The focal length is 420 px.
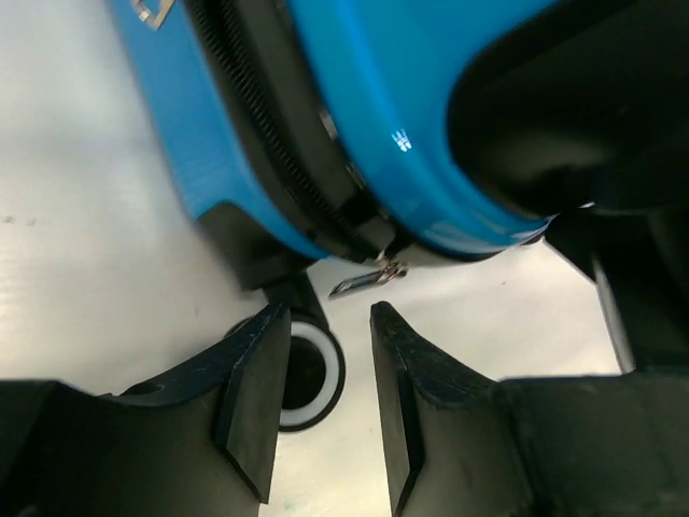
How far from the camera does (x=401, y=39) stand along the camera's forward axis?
0.310 feet

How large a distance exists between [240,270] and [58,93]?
0.390 ft

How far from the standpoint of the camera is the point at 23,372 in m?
0.170

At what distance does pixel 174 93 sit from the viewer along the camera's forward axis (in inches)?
6.71

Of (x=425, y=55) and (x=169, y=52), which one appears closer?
(x=425, y=55)

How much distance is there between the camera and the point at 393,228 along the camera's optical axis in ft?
0.426

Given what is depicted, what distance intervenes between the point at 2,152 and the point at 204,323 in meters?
0.115

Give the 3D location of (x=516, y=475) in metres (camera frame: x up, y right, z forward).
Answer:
(-0.017, 0.013, 0.033)

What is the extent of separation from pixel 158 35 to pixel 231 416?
0.150m

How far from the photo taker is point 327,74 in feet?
0.347

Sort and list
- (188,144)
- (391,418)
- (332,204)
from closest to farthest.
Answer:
(391,418) → (332,204) → (188,144)

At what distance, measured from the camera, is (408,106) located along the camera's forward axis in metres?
0.099

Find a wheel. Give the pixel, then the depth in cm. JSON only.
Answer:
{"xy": [318, 372], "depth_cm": 20.9}

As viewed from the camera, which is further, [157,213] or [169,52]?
[157,213]

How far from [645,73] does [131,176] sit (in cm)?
21.1

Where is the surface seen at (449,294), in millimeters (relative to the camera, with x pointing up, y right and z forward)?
(-25, 86, 357)

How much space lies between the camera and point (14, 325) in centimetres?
17.0

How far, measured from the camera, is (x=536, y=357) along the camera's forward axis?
43.0 centimetres
